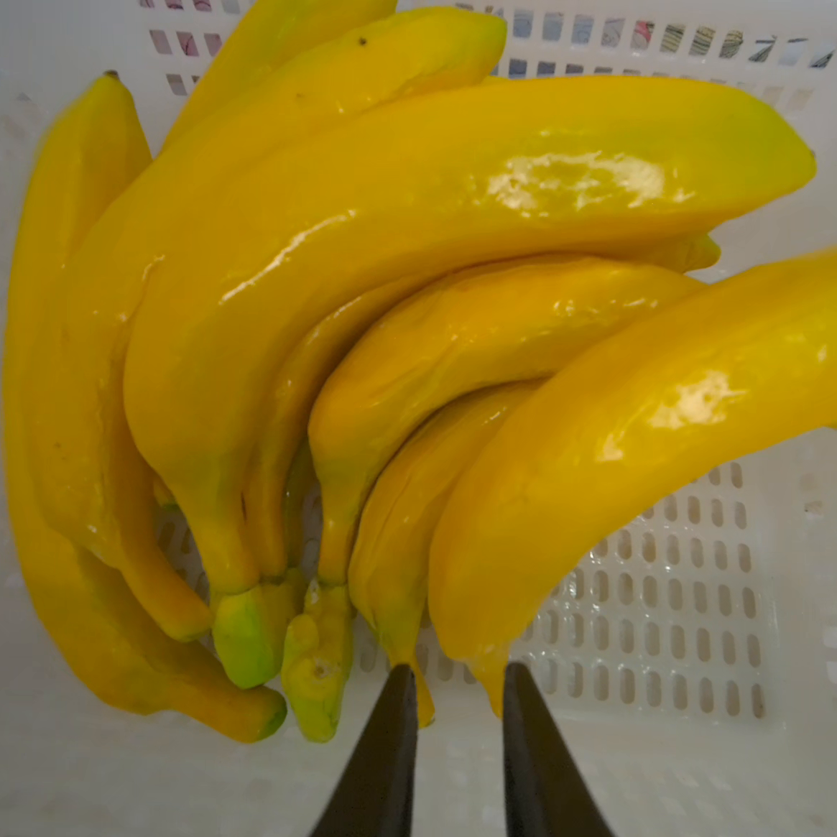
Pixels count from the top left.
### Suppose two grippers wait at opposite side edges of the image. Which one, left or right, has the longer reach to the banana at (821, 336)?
left

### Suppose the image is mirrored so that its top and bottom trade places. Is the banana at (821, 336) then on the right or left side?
right

